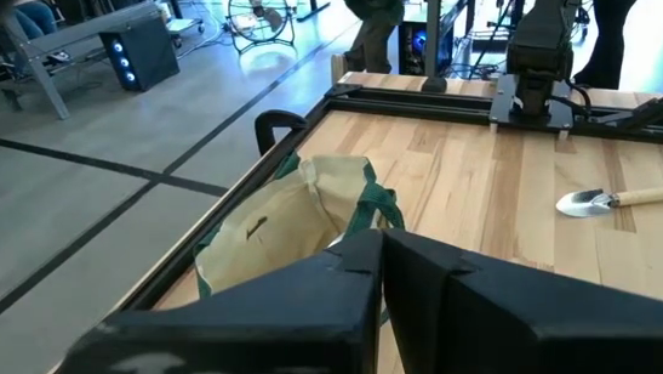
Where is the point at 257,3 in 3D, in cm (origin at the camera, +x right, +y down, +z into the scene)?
(-71.6, -178.5, 379.7)

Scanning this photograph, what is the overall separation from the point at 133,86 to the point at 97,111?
0.353m

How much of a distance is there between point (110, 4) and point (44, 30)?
572 mm

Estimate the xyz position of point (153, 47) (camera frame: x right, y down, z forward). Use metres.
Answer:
(-1.439, -1.124, 3.192)

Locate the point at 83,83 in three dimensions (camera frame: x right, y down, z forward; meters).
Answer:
(-2.189, -0.915, 3.498)

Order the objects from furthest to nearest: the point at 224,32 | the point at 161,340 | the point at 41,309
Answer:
the point at 224,32 → the point at 41,309 → the point at 161,340

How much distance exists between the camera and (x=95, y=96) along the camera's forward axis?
3.216 meters

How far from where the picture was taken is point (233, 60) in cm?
357.9

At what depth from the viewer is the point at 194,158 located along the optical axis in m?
2.297

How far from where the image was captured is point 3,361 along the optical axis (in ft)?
4.549

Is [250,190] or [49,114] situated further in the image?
[49,114]

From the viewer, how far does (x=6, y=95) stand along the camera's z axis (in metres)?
3.117

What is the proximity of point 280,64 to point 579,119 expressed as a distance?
301.3cm

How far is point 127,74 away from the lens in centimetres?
313.4

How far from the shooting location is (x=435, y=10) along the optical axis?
1.821m

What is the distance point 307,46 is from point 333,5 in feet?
4.694

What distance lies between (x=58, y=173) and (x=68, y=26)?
1.433 metres

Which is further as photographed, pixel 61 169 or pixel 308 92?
pixel 308 92

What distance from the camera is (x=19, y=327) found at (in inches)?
58.56

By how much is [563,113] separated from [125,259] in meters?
1.713

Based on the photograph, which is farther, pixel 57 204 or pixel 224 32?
pixel 224 32

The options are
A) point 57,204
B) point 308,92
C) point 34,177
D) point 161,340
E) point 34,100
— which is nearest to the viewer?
point 161,340

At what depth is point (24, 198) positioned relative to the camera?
2154 millimetres
